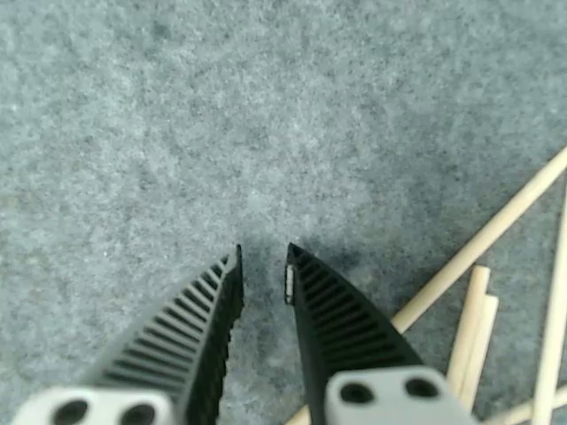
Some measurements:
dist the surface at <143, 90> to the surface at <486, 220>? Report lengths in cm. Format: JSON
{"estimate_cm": 12.4}
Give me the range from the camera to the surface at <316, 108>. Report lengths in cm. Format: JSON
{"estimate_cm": 13.6}
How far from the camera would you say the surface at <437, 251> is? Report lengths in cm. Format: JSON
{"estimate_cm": 13.9}
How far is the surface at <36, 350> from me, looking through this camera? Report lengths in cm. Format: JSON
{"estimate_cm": 13.5}
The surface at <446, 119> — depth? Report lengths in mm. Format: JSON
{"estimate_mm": 138}
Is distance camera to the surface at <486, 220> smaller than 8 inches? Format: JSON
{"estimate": true}
